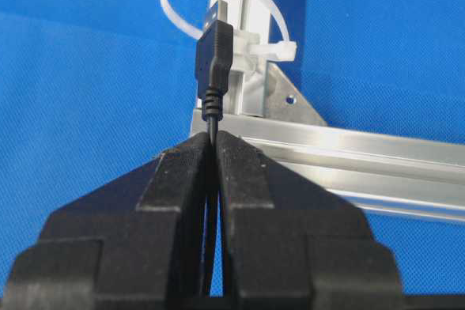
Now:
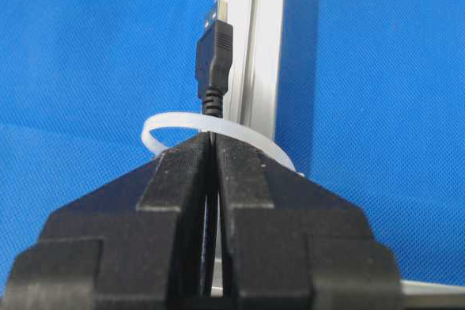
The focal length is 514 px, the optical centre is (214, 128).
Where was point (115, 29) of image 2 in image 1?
out of view
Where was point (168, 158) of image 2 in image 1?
on the gripper
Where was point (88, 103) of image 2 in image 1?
[110, 5]
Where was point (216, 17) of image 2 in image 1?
moved
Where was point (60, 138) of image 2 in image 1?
[86, 33]
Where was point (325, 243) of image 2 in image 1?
on the gripper
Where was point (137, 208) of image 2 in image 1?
on the gripper
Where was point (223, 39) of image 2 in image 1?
moved
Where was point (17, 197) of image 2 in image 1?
[49, 78]
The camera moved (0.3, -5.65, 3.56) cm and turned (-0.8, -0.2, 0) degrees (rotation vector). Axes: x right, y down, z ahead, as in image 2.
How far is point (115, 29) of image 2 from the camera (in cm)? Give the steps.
Match in image 1: out of view, so can't triangulate
Depth by eye ≈ 24.6 cm
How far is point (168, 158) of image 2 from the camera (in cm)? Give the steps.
Match in image 1: it moves with the camera, so can't triangulate
Depth by eye ≈ 12.5 cm
